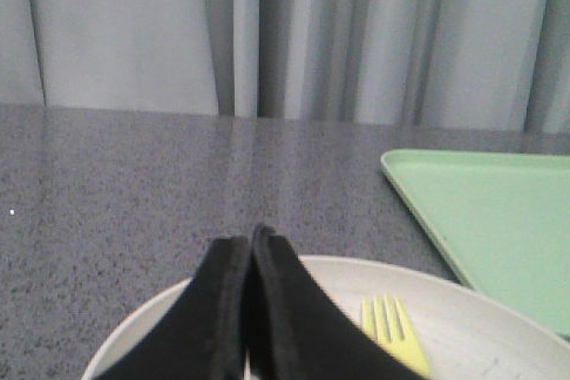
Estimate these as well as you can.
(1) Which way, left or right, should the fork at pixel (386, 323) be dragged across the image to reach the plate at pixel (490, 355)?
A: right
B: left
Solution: A
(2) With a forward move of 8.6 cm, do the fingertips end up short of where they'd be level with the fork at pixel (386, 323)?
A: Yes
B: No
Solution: A
